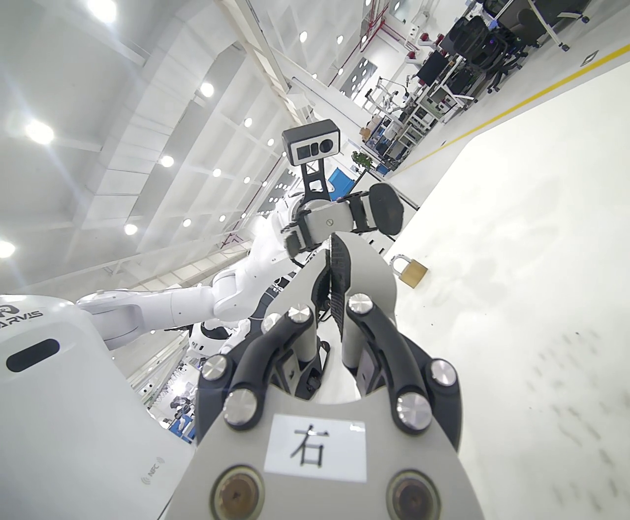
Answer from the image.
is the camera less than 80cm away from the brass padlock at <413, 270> yes
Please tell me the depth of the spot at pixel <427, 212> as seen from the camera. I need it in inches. 22.7in
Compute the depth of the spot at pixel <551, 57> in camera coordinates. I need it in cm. 211.7cm
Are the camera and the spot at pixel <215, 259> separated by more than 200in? yes
